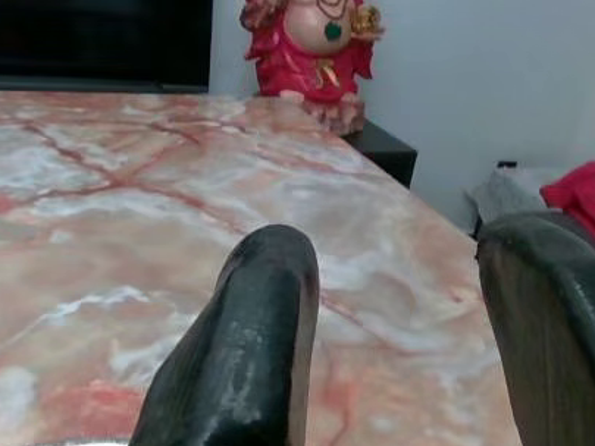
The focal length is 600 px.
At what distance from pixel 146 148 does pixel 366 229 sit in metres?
0.271

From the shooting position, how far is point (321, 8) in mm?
1294

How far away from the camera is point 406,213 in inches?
22.95

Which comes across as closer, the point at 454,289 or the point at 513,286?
the point at 513,286

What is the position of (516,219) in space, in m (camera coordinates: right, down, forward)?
(0.035, 0.000, 0.093)

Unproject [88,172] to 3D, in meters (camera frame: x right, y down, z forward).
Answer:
(-0.202, -0.048, 0.574)

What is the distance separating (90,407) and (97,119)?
50.6 centimetres

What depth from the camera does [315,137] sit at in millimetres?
779

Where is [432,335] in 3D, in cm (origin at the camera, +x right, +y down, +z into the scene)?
(9.3, 7.8, 40.1)

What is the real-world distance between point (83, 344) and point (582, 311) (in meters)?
0.325

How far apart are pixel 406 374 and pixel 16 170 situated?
0.410m

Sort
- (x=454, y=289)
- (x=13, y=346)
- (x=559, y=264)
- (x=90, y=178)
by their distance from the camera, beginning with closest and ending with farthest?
(x=559, y=264) → (x=13, y=346) → (x=454, y=289) → (x=90, y=178)

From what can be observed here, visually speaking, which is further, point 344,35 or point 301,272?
point 344,35

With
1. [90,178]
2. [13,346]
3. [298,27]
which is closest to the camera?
[13,346]

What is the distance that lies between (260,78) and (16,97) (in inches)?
26.97

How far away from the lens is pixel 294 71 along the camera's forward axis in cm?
134.0

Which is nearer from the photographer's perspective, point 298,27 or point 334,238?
point 334,238

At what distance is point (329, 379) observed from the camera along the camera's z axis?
1.132 ft

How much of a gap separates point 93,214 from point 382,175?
325 millimetres

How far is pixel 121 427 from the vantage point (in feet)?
0.944

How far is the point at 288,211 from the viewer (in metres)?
0.551

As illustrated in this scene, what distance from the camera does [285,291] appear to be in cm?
7.4

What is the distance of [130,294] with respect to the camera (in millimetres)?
396
